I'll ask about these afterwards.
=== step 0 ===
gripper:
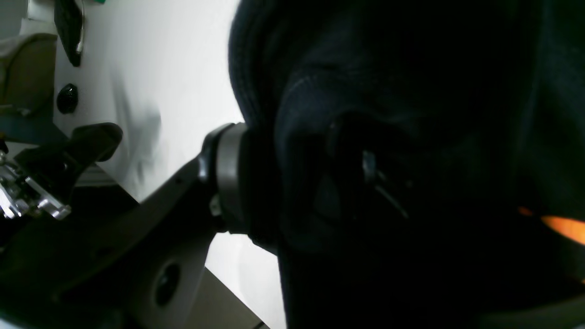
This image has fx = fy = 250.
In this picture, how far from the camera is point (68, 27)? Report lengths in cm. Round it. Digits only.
58
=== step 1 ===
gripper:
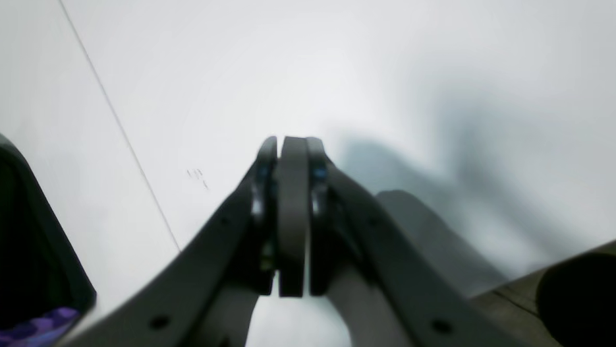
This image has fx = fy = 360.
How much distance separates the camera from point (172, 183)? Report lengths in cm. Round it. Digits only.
21
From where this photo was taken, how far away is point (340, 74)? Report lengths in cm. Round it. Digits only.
18
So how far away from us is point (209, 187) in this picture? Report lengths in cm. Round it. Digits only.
20
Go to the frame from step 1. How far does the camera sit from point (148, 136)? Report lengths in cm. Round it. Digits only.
22
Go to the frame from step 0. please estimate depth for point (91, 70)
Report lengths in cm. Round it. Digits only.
57
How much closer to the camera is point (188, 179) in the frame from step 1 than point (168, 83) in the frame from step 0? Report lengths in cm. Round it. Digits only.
17
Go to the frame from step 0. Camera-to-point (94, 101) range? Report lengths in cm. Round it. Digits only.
57
